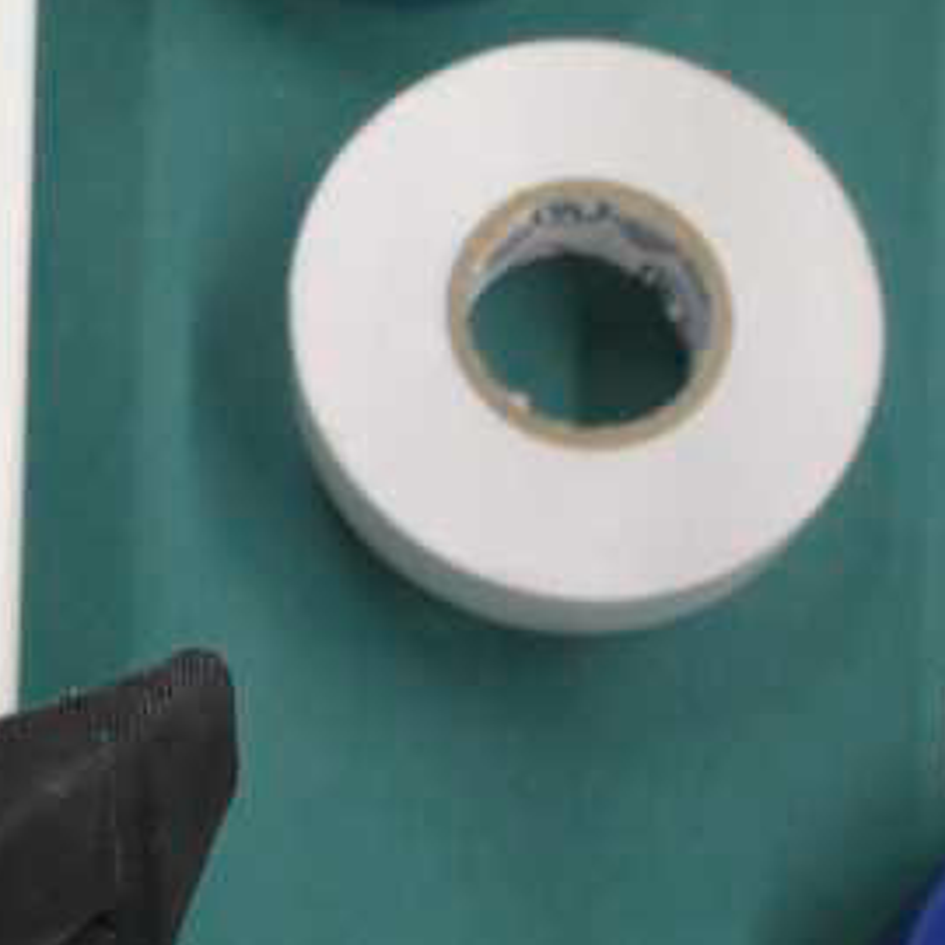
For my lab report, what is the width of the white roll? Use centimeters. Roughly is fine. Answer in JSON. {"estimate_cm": 7}
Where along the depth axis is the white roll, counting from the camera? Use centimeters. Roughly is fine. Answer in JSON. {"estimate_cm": 29}
